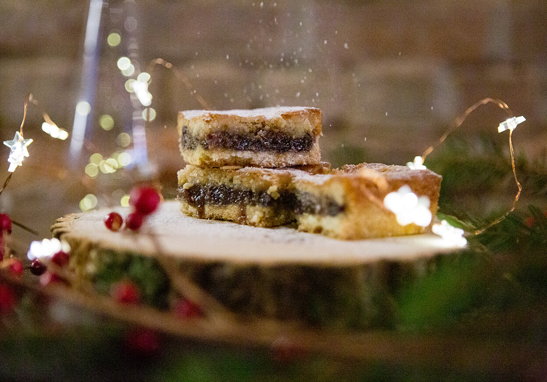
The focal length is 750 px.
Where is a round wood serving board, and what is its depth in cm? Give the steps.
Location: (240, 241)
Edge pixels: (51, 227), (453, 249)
Apparent size = √((453 - 51)² + (249 - 227)²) = 403 px
Real size ≈ 19.3 cm
Distance from the camera = focal length × real size / apparent size = 750 × 19.3 / 403 = 35.9 cm
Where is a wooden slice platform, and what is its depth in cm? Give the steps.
Location: (257, 266)
Edge pixels: (52, 231), (432, 269)
Apparent size = √((432 - 52)² + (269 - 231)²) = 382 px
Real size ≈ 16.9 cm
Distance from the camera = focal length × real size / apparent size = 750 × 16.9 / 382 = 33.2 cm
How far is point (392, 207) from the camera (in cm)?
38.3
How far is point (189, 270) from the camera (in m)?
0.331
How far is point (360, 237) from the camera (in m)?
0.377
